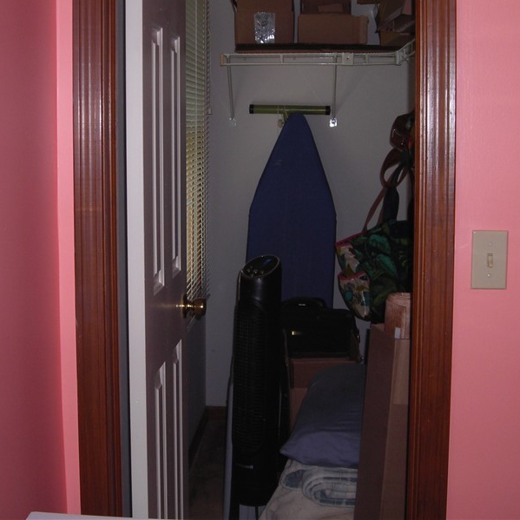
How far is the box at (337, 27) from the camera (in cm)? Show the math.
Edge pixels: (297, 29), (367, 29)
True size ~ 30.8 cm
Size in the image = 367 - 297 = 70 px
Focal length ~ 980 px
Distance from the camera = focal length * true size / size in the image = 980 * 30.8 / 70 = 431.2 cm
